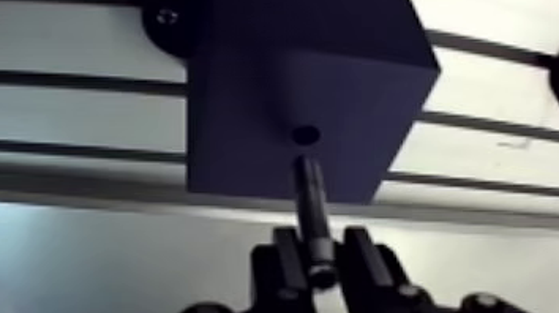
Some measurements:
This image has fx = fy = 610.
The range offset of pixel (545, 162) beyond pixel (283, 275) is 20.0cm.
The z-distance from the camera to pixel (321, 2) is 20.1cm.
The camera sees pixel (430, 169) at a depth of 34.3cm.
The depth of pixel (333, 244) is 17.8cm.
The distance between the lens and the block at (291, 29) is 18.7cm.
From the lens, pixel (381, 116) is about 20.5cm away.
